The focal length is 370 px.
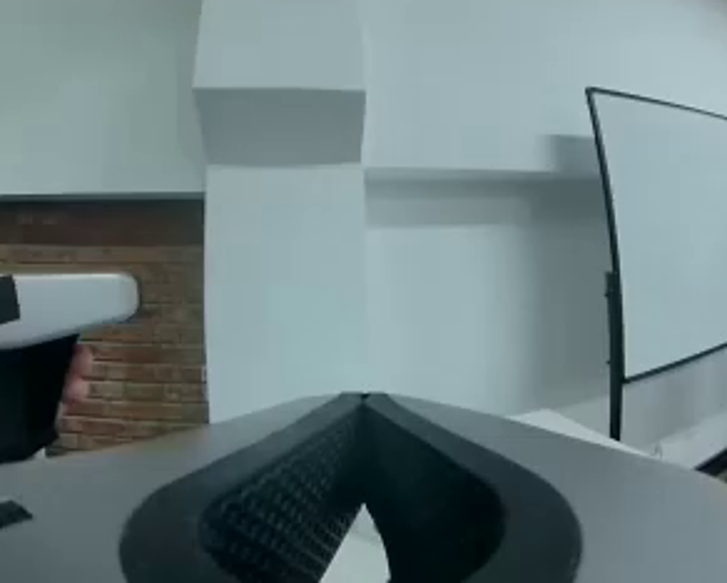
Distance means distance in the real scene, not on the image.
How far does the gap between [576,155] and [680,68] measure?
0.934 m

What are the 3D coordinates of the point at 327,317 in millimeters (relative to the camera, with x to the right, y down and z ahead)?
(-90, 66, 951)

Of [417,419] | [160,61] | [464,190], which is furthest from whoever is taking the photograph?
[464,190]

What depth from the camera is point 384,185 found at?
1.142m

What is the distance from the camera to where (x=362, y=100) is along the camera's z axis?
0.804 metres

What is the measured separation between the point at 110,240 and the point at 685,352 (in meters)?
1.844

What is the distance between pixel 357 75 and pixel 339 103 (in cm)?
7.8

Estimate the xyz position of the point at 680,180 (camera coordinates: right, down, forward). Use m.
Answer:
(1.084, -0.326, 1.006)

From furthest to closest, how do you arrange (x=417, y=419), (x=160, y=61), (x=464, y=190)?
1. (x=464, y=190)
2. (x=160, y=61)
3. (x=417, y=419)

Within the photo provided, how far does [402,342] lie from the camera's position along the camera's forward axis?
3.854 ft

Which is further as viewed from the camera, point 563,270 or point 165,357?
point 563,270

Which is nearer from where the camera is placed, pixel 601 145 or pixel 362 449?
pixel 362 449

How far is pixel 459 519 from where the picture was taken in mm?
81

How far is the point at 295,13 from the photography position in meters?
0.749

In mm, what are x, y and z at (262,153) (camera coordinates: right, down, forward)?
(-258, -341, 885)

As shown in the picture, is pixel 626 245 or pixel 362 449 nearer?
pixel 362 449

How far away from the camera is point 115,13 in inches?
33.10

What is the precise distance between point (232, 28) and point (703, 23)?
2363 millimetres

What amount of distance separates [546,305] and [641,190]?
499 millimetres

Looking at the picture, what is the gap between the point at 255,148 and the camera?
0.870m

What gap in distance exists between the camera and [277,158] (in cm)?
90.1

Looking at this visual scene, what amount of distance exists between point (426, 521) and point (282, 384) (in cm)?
89.3

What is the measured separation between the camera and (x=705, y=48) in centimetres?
124.8
